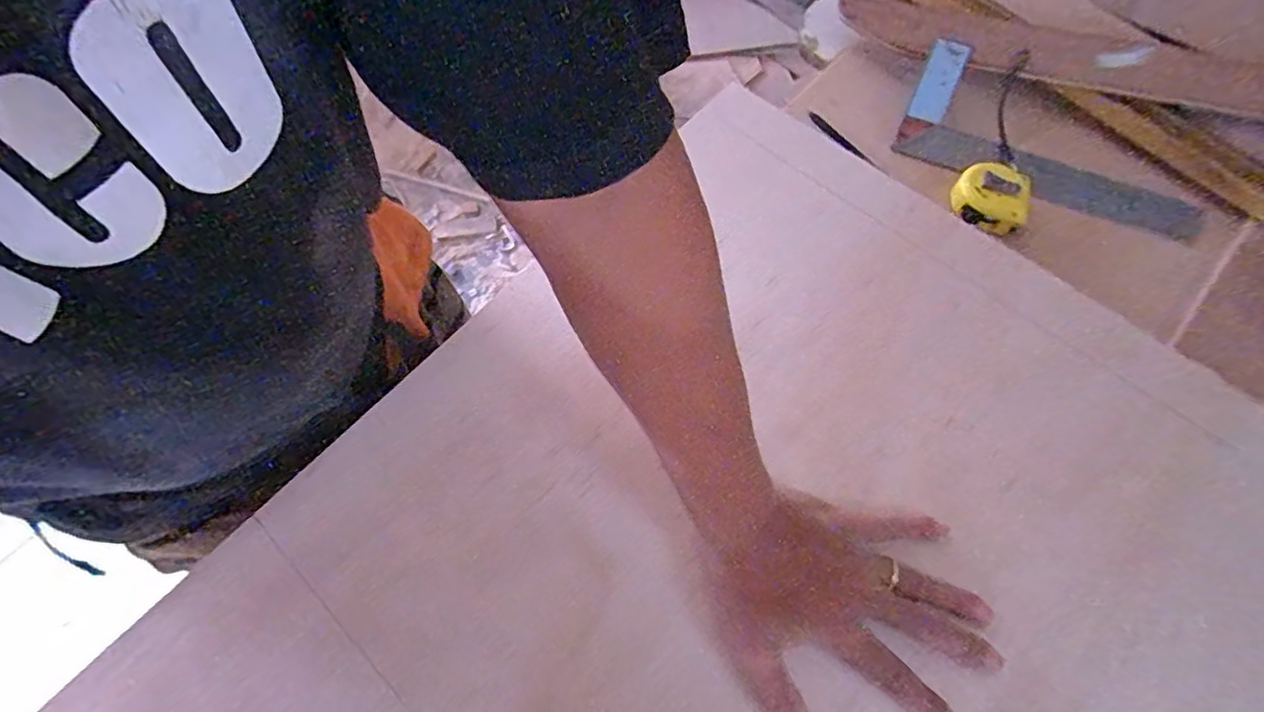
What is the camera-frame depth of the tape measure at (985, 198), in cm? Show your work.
Opposite edges: (948, 197), (1031, 197)
Actual span across the line of sight ~ 8.3 cm
Apparent span = 1031 - 948 = 83 px
Focal length ~ 570 px
Distance from the camera = focal length * actual span / apparent span = 570 * 8.3 / 83 = 57.0 cm
